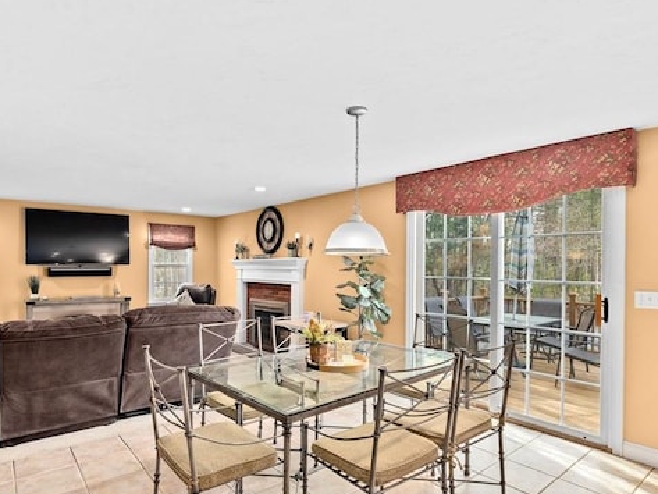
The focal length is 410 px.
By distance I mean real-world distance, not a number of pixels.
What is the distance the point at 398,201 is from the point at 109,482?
3.63 m

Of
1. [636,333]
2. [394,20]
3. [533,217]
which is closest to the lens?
[394,20]

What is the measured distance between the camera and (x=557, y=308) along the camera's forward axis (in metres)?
3.55

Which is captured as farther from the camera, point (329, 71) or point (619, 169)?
point (619, 169)

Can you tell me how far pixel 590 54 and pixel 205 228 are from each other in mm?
7139

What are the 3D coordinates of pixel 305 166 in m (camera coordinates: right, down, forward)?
(-0.25, -0.79, 4.12)

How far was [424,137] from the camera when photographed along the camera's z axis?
3.26 meters

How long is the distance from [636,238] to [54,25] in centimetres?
373

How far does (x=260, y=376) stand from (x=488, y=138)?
2447 millimetres

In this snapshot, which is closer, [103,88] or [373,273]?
[103,88]

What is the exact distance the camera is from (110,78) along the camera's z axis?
2190 millimetres

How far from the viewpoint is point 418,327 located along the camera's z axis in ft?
14.6

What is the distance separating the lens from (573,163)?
3346 mm

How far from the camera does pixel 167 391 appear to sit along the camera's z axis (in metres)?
3.69

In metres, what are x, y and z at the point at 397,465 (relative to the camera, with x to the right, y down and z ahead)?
(0.31, 1.01, 1.89)

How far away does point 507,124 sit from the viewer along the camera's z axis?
3.00 m

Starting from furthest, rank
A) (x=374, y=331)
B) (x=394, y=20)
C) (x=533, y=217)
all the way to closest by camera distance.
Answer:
(x=374, y=331), (x=533, y=217), (x=394, y=20)

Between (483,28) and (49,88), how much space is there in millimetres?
2273

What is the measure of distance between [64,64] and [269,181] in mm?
2885

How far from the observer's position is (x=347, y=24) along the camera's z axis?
1754 millimetres

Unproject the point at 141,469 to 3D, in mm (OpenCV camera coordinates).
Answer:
(-1274, 1508, 2638)

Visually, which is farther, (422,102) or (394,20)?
(422,102)

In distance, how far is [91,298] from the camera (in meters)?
6.48
